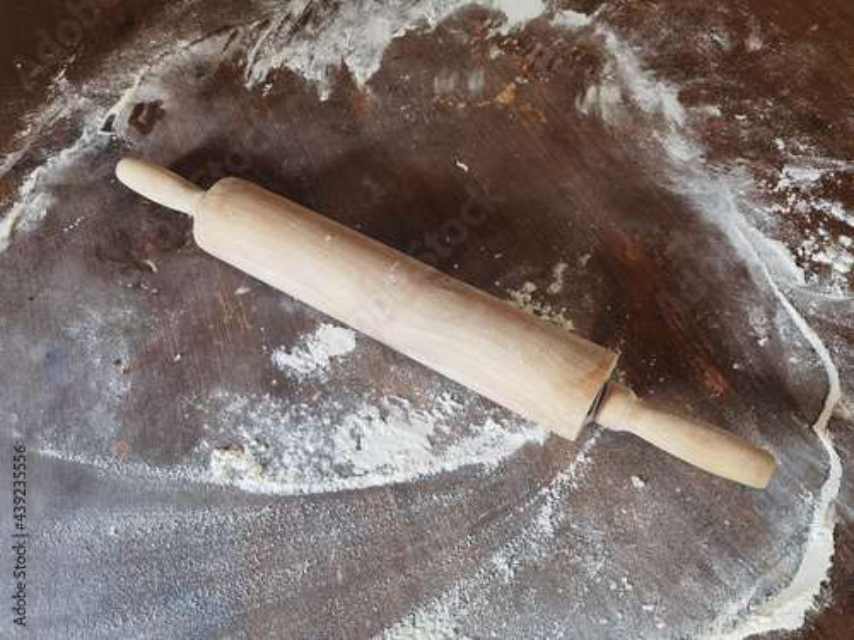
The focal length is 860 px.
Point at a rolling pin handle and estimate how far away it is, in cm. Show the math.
Location: (685, 437)
Opposite edges: (602, 401), (771, 473)
Span in the image = √((771 − 602)² + (473 − 401)²) = 184 px
Physical span ≈ 10.5 cm
Distance from the camera = focal length × physical span ÷ span in the image = 860 × 10.5 ÷ 184 = 49.1 cm
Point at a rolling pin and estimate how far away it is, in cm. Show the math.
Location: (434, 318)
Opposite edges: (116, 169), (767, 477)
Span in the image = √((767 − 116)² + (477 − 169)²) = 720 px
Physical span ≈ 44.4 cm
Distance from the camera = focal length × physical span ÷ span in the image = 860 × 44.4 ÷ 720 = 53.0 cm
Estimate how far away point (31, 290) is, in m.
0.61
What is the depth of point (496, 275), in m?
0.60
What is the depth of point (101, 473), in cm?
56.8
